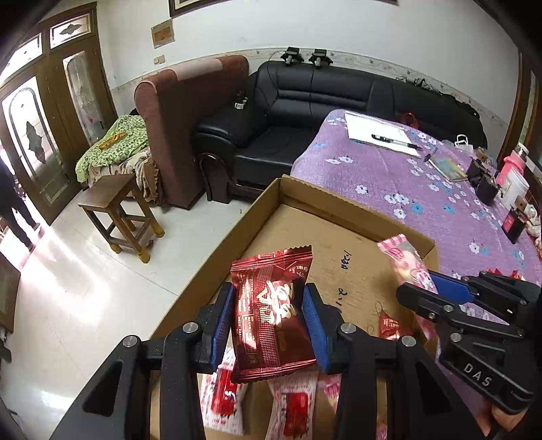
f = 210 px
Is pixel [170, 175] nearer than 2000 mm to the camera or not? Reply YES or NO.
YES
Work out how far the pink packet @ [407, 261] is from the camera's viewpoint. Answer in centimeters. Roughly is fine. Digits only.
14
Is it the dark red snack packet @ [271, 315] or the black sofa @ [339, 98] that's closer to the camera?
dark red snack packet
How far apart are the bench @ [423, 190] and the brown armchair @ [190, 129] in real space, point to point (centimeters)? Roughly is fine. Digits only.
118
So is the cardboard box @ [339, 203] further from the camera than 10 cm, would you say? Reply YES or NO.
YES
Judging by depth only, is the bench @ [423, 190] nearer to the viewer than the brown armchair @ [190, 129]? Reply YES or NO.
YES
